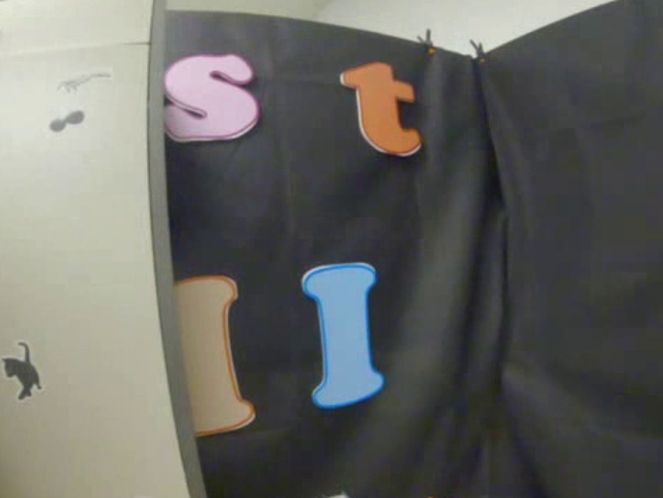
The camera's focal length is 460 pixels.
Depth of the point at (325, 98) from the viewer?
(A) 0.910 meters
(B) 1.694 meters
(A)

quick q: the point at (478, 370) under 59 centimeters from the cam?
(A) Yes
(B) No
(B)

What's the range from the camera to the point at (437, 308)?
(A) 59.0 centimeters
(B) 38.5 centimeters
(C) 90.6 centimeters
(C)

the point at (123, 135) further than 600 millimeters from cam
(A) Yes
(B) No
(B)

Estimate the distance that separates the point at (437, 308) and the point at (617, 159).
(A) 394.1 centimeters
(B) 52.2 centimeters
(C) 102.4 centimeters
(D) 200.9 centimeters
(B)

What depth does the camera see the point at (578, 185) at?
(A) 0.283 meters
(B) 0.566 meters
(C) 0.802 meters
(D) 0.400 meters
(C)

